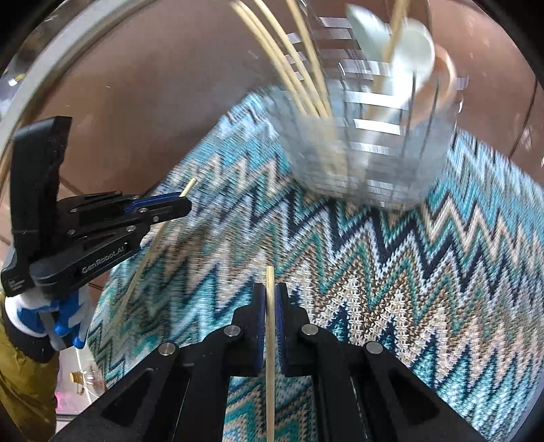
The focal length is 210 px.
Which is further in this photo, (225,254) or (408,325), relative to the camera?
(225,254)

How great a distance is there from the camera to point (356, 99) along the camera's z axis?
9.9cm

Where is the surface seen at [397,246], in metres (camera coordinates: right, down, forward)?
(0.105, 0.008, 0.148)

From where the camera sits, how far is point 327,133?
0.127 m

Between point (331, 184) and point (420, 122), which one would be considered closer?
point (420, 122)

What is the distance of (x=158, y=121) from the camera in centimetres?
29.7

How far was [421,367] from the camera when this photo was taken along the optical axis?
3.94 inches

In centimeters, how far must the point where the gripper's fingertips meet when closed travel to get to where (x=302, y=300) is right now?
3.7

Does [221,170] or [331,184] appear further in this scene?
[221,170]

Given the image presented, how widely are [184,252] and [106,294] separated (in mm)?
158

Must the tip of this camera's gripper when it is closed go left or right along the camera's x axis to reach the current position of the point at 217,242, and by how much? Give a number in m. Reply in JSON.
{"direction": "left", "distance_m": 0.052}

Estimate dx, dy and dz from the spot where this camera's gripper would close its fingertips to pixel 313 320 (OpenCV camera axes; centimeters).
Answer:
(3.2, 2.6, 1.6)

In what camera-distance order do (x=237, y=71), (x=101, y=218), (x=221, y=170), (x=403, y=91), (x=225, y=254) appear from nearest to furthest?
(x=403, y=91), (x=101, y=218), (x=225, y=254), (x=221, y=170), (x=237, y=71)

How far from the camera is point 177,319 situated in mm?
178

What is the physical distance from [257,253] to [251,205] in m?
0.054

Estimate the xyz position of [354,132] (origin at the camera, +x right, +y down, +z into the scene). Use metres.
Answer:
(0.056, -0.068, 0.116)

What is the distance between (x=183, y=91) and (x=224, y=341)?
0.381 metres

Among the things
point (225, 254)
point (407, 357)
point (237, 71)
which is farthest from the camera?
point (237, 71)

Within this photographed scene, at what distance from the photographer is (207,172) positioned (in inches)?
10.04

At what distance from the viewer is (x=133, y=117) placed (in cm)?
26.2

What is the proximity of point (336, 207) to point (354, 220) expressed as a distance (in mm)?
21

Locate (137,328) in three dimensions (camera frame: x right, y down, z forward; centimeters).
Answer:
(-14.9, 10.4, 18.7)

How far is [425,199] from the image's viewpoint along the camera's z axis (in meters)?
0.153

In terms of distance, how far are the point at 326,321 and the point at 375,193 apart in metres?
0.111

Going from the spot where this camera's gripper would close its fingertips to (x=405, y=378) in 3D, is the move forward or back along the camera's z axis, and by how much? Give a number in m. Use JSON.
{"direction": "back", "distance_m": 0.081}

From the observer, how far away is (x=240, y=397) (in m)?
0.130

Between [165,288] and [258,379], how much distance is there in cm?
13.3
